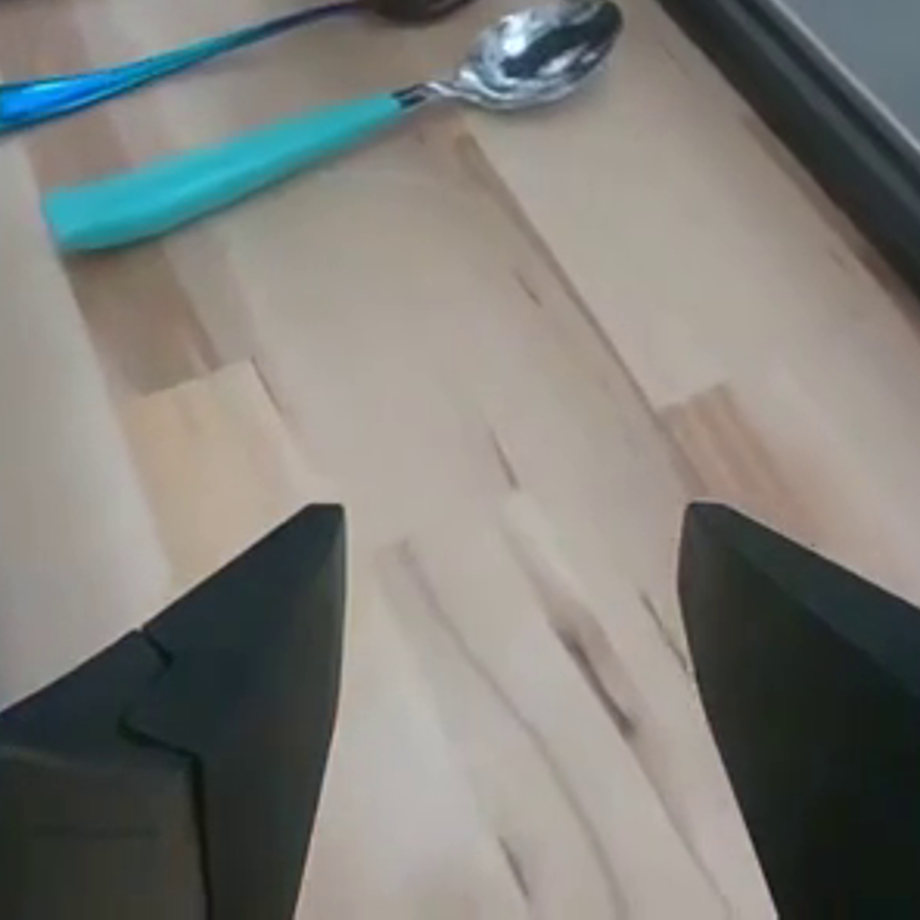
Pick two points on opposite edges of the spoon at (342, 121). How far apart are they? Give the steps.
Physical size ≈ 19.1 cm
Endpoints: (49, 221), (620, 28)
Size in the image = √((620 − 49)² + (221 − 28)²) = 603 px
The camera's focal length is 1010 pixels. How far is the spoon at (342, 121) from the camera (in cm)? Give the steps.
Depth = focal length × physical size / size in the image = 1010 × 19.1 / 603 = 32.0 cm
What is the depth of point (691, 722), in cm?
22.8
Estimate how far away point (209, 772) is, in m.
0.061
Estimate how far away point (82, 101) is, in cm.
31.8
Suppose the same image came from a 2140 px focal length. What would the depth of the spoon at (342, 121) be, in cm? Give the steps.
Depth = focal length × physical size / size in the image = 2140 × 19.1 / 603 = 67.8 cm
